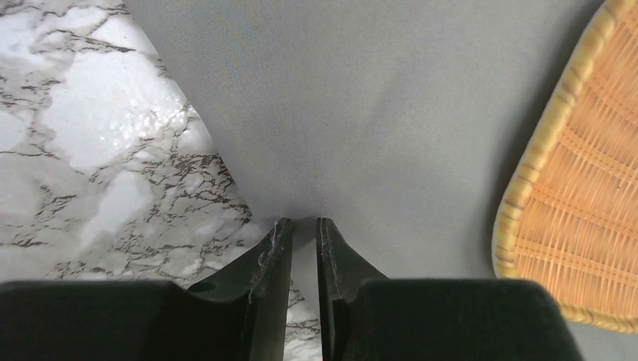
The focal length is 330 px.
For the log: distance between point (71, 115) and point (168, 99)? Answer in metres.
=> approx. 0.037 metres
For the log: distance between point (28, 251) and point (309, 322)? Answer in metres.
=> approx. 0.138 metres
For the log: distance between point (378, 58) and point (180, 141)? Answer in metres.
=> approx. 0.096 metres
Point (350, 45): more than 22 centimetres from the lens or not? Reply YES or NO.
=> NO
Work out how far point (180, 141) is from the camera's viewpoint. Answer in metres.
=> approx. 0.144 metres
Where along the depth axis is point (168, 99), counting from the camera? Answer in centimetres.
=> approx. 13.8 centimetres
